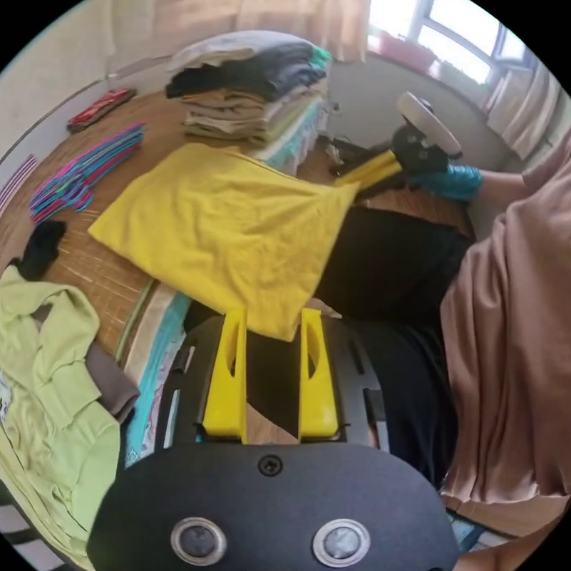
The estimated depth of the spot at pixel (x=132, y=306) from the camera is 259mm.
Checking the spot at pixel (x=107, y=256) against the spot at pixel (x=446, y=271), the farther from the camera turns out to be the spot at pixel (x=107, y=256).
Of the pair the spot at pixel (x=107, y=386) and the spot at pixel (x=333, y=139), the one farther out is the spot at pixel (x=333, y=139).
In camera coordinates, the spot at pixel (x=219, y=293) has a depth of 261mm.
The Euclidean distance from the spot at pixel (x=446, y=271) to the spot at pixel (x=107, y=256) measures 577mm.
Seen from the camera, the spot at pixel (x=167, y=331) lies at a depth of 263mm.
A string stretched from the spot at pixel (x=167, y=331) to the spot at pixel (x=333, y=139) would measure 1862mm.
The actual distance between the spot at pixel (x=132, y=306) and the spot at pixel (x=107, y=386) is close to 126mm.
